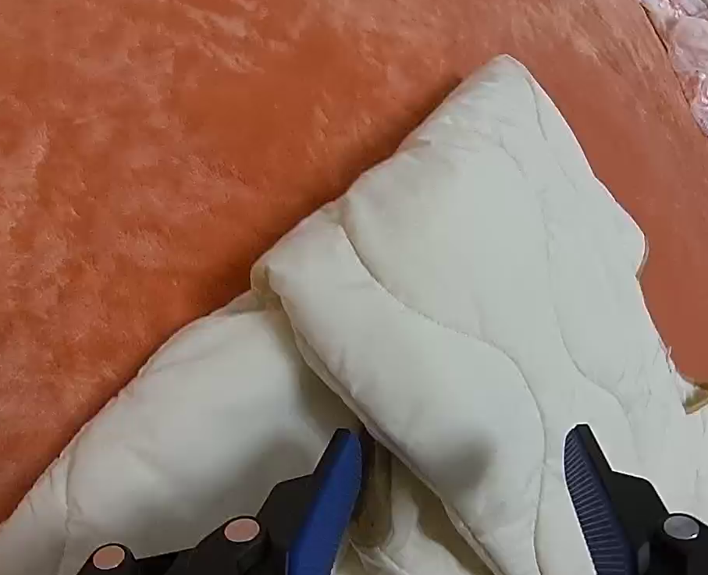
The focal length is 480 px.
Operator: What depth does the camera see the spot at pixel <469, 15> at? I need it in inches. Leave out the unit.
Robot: 12.2
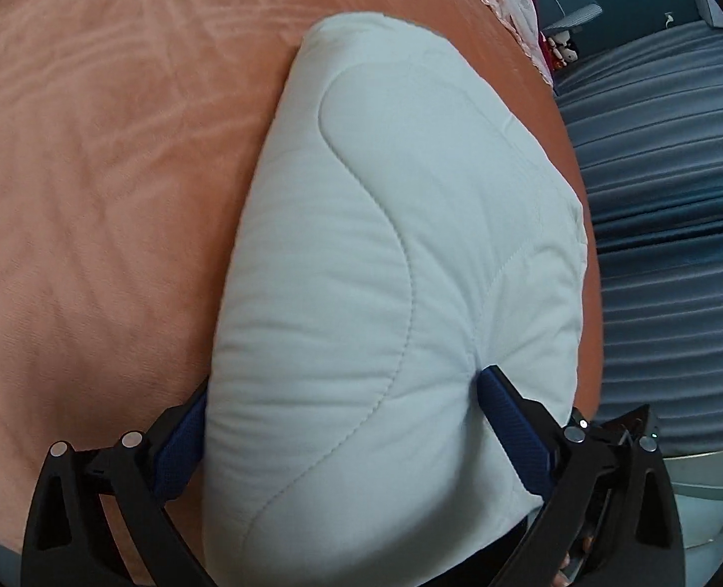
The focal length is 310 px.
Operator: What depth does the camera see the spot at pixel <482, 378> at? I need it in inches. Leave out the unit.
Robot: 4.6
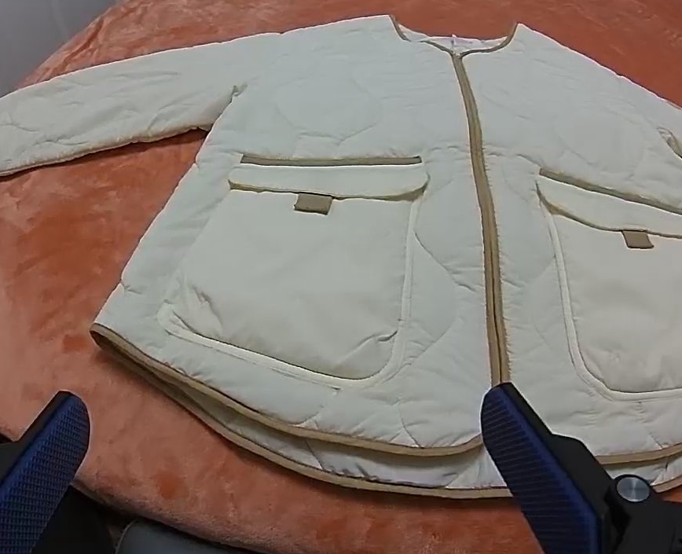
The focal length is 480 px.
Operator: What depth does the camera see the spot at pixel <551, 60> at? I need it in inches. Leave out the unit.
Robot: 21.7
